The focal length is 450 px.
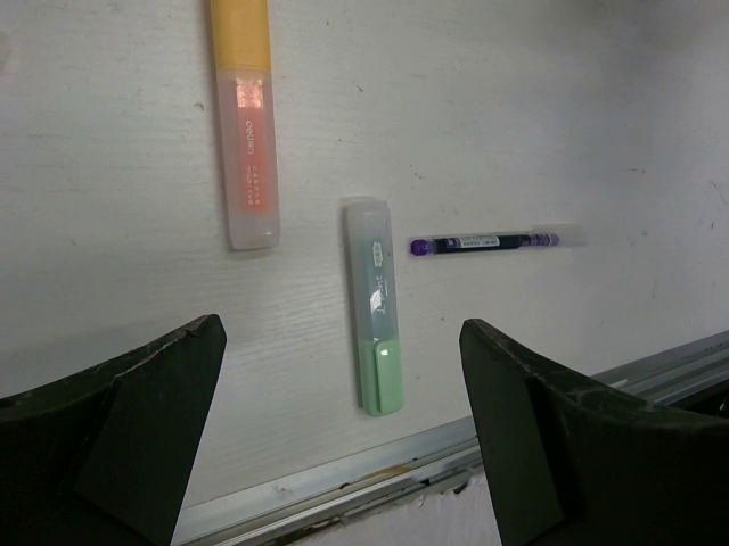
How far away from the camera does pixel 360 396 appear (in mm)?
254

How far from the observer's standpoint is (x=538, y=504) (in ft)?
0.283

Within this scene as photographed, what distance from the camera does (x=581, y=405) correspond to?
7.5cm

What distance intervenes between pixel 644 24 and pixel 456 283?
0.246 metres

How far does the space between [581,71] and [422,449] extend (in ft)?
0.901

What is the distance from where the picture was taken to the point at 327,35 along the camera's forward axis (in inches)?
8.65

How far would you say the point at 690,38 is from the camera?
350 mm

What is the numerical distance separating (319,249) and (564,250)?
0.608 feet

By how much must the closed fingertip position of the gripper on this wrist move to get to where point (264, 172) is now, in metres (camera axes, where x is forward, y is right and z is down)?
(0.050, -0.035, -0.064)

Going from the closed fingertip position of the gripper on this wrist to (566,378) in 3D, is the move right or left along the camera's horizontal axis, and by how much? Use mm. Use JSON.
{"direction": "right", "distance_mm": 49}

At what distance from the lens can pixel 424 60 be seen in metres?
0.246

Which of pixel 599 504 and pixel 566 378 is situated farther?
pixel 566 378

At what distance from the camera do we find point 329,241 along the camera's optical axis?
23.3 cm

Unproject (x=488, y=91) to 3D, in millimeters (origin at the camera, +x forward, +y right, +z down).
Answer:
(268, 80, -112)

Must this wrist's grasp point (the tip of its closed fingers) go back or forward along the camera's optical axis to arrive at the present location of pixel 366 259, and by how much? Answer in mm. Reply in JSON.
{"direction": "forward", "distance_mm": 84}

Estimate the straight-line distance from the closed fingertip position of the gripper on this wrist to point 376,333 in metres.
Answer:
0.091

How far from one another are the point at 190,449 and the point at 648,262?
375 millimetres

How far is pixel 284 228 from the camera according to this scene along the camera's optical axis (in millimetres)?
222

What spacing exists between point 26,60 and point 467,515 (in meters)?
0.342

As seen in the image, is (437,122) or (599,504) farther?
(437,122)

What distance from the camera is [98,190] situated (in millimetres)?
184

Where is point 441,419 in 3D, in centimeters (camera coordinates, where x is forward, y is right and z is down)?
(28.3, 5.4, 9.0)

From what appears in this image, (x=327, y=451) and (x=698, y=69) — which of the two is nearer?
(x=327, y=451)

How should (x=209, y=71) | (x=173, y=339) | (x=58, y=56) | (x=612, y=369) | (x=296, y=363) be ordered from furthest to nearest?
(x=612, y=369) → (x=296, y=363) → (x=209, y=71) → (x=58, y=56) → (x=173, y=339)

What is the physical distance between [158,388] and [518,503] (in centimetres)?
8.5

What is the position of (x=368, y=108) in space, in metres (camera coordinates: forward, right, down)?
(0.235, 0.007, -0.089)

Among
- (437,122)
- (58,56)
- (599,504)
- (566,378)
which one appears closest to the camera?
(599,504)
